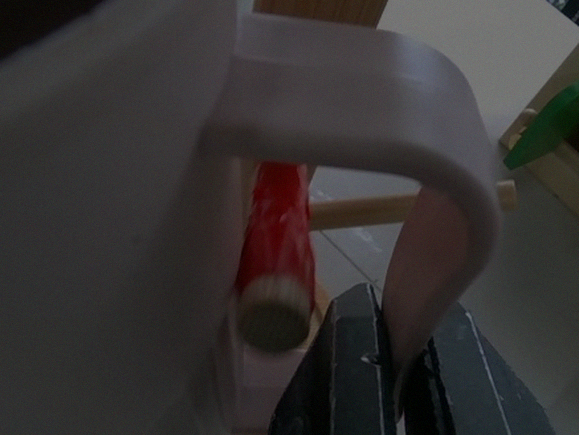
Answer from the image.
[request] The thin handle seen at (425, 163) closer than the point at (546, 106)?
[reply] yes
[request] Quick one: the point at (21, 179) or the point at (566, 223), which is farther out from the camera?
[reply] the point at (566, 223)
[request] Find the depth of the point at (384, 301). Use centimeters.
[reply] 8.1 centimetres
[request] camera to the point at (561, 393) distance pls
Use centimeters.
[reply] 30.3 centimetres
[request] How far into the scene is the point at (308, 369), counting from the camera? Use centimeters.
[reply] 7.1 centimetres
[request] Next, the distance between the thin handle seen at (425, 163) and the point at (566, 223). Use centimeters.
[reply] 37.9 centimetres
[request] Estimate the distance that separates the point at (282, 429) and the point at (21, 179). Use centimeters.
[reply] 4.1 centimetres
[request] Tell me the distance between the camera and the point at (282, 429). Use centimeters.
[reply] 6.4 centimetres
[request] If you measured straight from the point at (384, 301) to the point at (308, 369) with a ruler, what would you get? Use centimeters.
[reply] 1.8 centimetres
